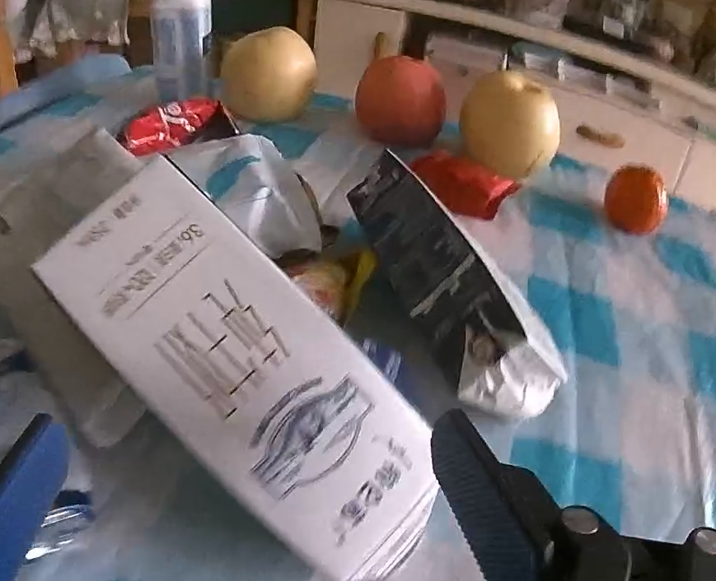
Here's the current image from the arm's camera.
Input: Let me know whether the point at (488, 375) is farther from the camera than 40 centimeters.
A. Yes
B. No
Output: B
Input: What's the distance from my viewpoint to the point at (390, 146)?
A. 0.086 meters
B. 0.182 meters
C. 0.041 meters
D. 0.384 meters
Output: D
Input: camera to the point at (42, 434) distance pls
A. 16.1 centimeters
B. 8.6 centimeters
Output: B
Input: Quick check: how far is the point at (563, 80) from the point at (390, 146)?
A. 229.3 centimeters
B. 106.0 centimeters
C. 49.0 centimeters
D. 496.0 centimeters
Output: B
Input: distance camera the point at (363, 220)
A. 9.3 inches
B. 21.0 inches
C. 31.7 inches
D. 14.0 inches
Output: A
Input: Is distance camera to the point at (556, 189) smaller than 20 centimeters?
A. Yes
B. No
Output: B
